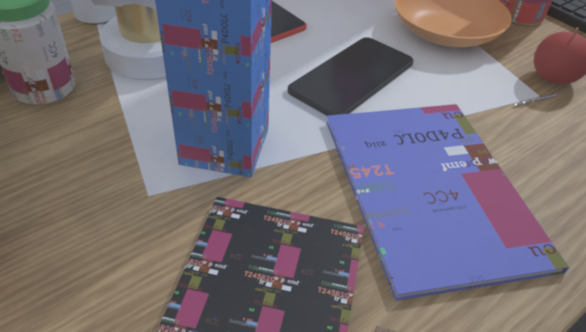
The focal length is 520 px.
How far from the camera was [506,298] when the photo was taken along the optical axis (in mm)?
400

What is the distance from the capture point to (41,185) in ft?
1.504

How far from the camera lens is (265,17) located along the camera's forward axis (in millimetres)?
416

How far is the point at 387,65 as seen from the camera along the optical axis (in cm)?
60.9

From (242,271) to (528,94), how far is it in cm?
40.3

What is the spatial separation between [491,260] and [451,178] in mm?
91

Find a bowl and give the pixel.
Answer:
[455, 20]

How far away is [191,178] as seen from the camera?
473 mm

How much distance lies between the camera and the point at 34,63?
49.9 centimetres

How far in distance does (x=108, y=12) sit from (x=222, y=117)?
31.6 cm

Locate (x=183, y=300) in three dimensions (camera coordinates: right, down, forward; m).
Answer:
(-0.079, 0.097, 0.374)

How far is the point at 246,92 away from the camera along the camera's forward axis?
1.347ft

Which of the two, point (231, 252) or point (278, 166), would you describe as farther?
point (278, 166)

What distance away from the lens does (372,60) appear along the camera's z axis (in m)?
0.614

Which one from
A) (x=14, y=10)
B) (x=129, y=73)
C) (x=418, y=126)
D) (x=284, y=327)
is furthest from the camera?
(x=129, y=73)

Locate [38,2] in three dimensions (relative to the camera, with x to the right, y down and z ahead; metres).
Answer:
(-0.232, -0.149, 0.473)

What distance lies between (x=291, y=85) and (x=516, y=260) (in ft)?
0.948

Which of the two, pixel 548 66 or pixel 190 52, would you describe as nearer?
pixel 190 52

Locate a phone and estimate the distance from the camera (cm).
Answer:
[350,77], 58.8 cm

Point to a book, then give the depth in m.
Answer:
(439, 203), 0.455 m
